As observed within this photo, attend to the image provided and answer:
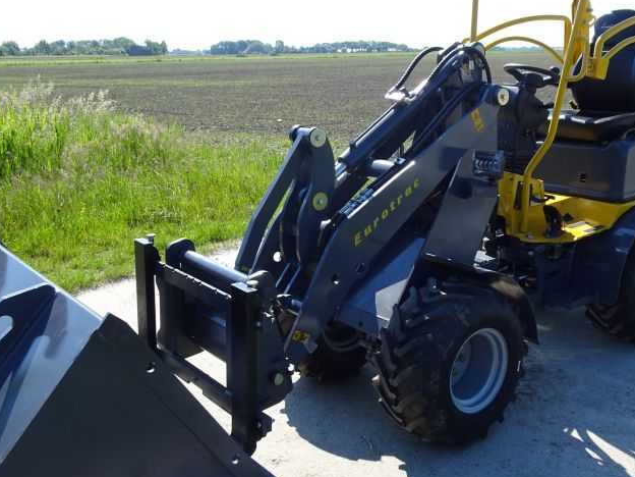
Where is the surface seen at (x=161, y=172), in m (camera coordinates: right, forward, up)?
(-2.09, 10.66, 0.89)

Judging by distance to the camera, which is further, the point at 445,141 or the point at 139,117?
the point at 139,117

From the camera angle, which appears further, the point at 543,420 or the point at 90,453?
the point at 543,420

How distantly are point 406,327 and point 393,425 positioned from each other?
895 mm

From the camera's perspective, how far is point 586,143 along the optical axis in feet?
18.0

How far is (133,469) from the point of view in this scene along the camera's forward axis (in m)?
3.08

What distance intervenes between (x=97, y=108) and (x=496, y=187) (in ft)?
32.6

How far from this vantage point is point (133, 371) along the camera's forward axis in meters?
3.02

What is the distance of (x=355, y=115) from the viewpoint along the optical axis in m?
22.9

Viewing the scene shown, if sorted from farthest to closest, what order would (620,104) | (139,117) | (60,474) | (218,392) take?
(139,117), (620,104), (218,392), (60,474)

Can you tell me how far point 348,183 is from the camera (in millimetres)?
4436

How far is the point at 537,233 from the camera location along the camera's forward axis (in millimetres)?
5133

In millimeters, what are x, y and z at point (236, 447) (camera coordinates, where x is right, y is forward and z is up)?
(-325, 3270, -852)

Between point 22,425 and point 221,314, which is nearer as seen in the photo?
point 22,425

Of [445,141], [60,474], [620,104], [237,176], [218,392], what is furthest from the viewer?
[237,176]

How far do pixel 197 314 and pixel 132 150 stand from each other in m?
8.13

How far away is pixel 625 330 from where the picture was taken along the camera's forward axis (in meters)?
5.20

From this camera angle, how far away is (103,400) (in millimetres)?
2995

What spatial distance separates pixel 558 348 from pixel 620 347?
44 centimetres

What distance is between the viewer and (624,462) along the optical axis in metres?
3.98

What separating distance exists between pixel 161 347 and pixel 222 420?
916 millimetres

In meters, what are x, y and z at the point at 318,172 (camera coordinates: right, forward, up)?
(0.00, 4.13, 0.35)

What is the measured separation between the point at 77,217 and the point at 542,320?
5.18 meters
